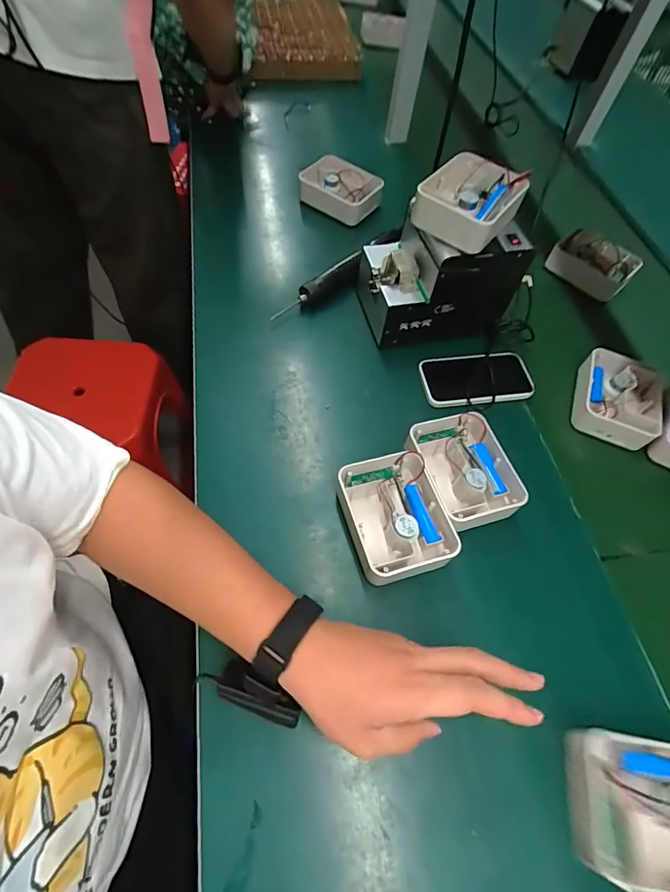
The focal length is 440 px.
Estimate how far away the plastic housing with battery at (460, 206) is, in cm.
52.2
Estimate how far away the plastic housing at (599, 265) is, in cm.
75.5
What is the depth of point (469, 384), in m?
0.592
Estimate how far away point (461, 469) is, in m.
0.488
